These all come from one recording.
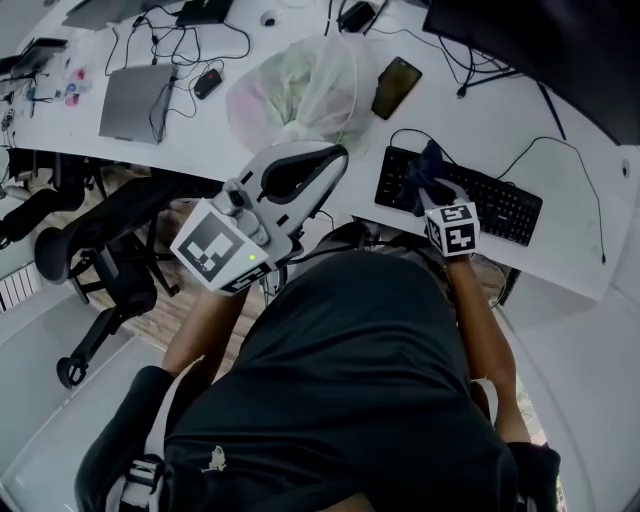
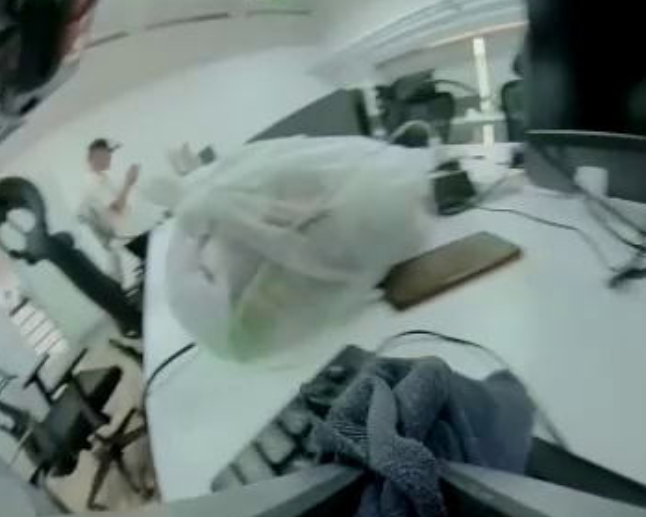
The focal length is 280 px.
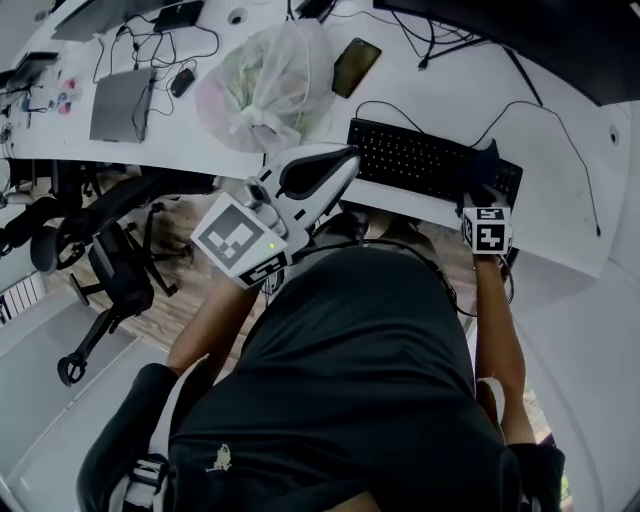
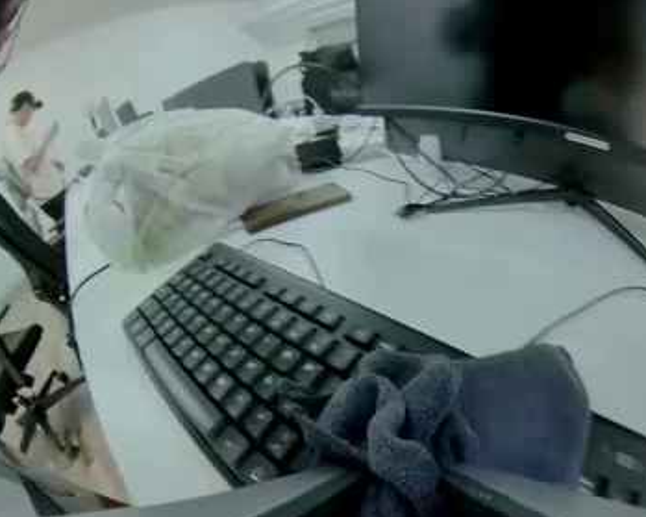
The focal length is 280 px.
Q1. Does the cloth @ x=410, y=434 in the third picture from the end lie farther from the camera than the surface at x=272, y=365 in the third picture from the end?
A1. No

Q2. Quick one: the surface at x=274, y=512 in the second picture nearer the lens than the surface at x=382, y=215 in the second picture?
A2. Yes

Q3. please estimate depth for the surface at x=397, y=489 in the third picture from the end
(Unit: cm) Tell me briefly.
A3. Approximately 7.0 cm.

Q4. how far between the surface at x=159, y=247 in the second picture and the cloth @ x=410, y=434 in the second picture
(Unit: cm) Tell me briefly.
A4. Roughly 136.3 cm in a straight line.

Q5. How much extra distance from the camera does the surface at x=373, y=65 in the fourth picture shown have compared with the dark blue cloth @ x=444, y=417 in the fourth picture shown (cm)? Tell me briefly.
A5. That's about 27.5 cm.

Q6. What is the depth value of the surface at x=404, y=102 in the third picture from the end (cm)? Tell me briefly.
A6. Around 157.9 cm.

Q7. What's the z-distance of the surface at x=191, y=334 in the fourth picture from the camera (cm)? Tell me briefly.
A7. About 21.3 cm from the camera.

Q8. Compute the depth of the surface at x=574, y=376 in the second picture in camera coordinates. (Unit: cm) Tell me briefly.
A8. The depth is 11.5 cm.

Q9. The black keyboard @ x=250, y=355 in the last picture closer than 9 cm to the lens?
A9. No

